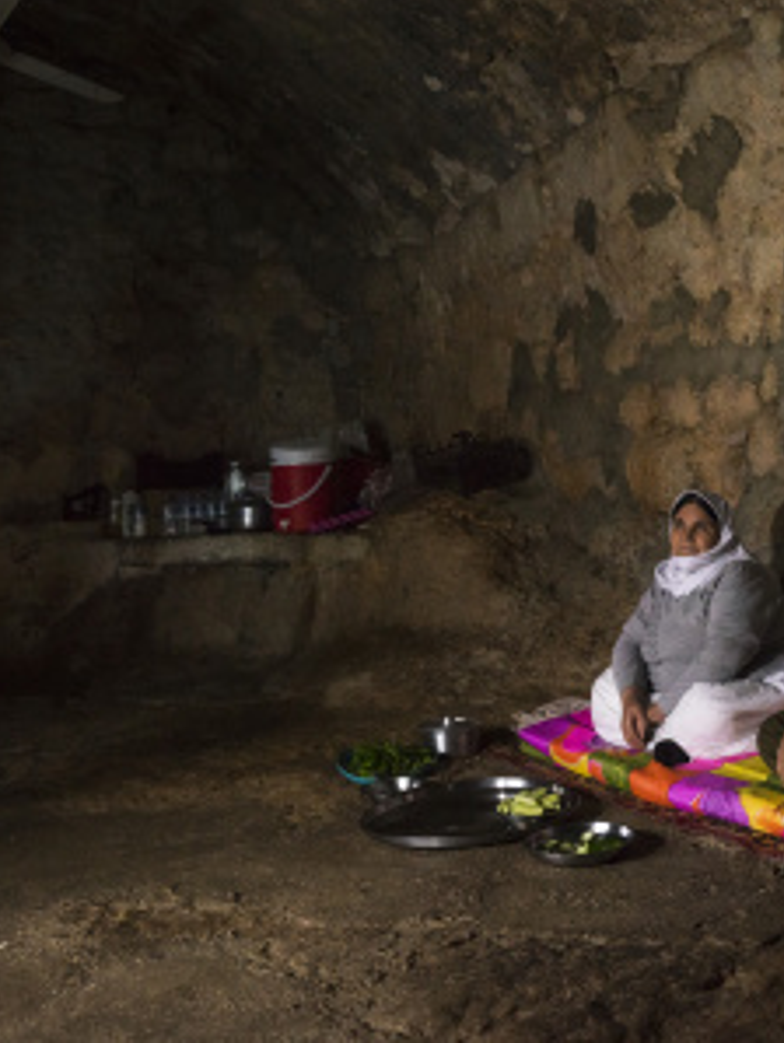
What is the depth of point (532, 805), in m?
3.385
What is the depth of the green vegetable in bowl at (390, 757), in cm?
387.7
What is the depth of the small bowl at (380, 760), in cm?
387.1
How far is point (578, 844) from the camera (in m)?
3.066
